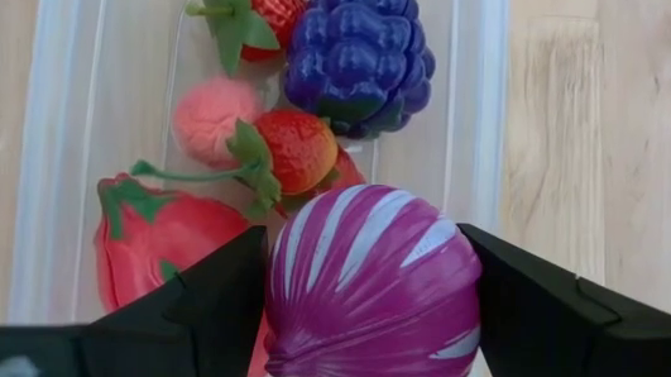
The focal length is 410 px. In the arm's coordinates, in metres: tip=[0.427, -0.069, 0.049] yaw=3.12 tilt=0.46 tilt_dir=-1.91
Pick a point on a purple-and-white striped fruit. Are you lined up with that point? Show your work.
Purple-and-white striped fruit: pixel (372, 284)
Going straight down, the gripper lands at: (360, 242)
Error right in the picture ≈ -0.006 m (as if seen from straight overhead; perspective puts the point's pixel right of the landing spot)
Error up in the picture ≈ -0.005 m
Picture right, in the arm's axes = (cos(yaw), sin(yaw)) = (cos(3.12), sin(3.12)) = (-1.000, 0.022)
Picture up, in the arm's axes = (-sin(yaw), cos(yaw)) = (-0.022, -1.000)
Move = error right × picture right + error up × picture up = -0.006 × (-1.000, 0.022) + (-0.005) × (-0.022, -1.000) = (0.006, 0.005) m
New position = tip + move = (0.427, -0.069) + (0.006, 0.005) = (0.433, -0.064) m
Length of the move = √(0.006² + 0.005²) = 0.008 m
Lined up (within 0.02 m)? 0.008 < 0.02, so yes
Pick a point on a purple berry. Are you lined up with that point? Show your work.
Purple berry: pixel (355, 49)
Going straight down, the gripper lands at: (360, 242)
Error right in the picture ≈ 0.000 m
Error up in the picture ≈ 0.053 m
Picture right, in the arm's axes = (cos(yaw), sin(yaw)) = (cos(3.12), sin(3.12)) = (-1.000, 0.022)
Picture up, in the arm's axes = (-sin(yaw), cos(yaw)) = (-0.022, -1.000)
Move = error right × picture right + error up × picture up = 0.000 × (-1.000, 0.022) + 0.053 × (-0.022, -1.000) = (-0.001, -0.053) m
New position = tip + move = (0.427, -0.069) + (-0.001, -0.053) = (0.426, -0.122) m
Length of the move = √((-0.001)² + (-0.053)²) = 0.053 m
Lined up (within 0.02 m)? 0.053 ≥ 0.02, so no
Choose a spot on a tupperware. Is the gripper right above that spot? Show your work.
Tupperware: pixel (63, 132)
Going straight down, the gripper lands at: (360, 242)
Error right in the picture ≈ -0.096 m
Error up in the picture ≈ 0.035 m
Picture right, in the arm's axes = (cos(yaw), sin(yaw)) = (cos(3.12), sin(3.12)) = (-1.000, 0.022)
Picture up, in the arm's axes = (-sin(yaw), cos(yaw)) = (-0.022, -1.000)
Move = error right × picture right + error up × picture up = -0.096 × (-1.000, 0.022) + 0.035 × (-0.022, -1.000) = (0.095, -0.037) m
New position = tip + move = (0.427, -0.069) + (0.095, -0.037) = (0.522, -0.106) m
Length of the move = √(0.095² + (-0.037)²) = 0.102 m
Lined up (within 0.02 m)? 0.102 ≥ 0.02, so no
